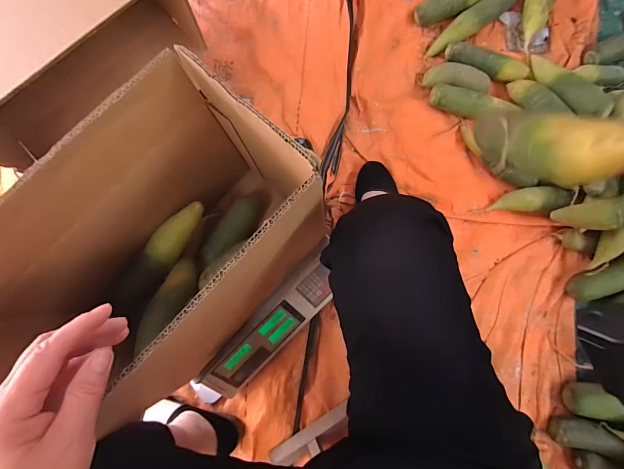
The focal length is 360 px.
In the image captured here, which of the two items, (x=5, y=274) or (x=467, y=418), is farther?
(x=5, y=274)

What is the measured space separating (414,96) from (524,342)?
0.58 metres

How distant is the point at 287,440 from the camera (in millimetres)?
714

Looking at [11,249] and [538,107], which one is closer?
[11,249]

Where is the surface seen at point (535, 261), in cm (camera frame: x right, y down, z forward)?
(47.9, 5.4, 76.2)

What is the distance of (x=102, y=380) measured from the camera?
0.26 meters

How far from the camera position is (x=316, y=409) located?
2.391 ft

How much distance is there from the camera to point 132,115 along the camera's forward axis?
33.9 cm

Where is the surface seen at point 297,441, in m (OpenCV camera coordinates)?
(-0.026, 0.384, 0.701)

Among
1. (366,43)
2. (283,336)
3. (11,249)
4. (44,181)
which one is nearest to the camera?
(44,181)

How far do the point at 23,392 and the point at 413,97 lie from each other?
32.26 inches

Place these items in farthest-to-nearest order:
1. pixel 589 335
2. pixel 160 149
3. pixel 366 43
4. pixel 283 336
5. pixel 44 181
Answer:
pixel 366 43
pixel 283 336
pixel 160 149
pixel 44 181
pixel 589 335

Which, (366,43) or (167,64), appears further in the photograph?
(366,43)

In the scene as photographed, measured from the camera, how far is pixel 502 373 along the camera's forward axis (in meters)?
0.72

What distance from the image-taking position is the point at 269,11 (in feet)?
2.70

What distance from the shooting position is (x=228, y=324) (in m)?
0.60

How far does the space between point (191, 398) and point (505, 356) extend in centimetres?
63.3

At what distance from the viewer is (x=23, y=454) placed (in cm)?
21.6

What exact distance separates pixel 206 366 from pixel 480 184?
0.66 m

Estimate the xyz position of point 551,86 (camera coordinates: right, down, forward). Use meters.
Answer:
(0.506, -0.313, 0.722)

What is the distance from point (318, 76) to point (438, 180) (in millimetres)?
357

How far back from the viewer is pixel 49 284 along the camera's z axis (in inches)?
17.85

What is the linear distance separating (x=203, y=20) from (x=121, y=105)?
65.3cm
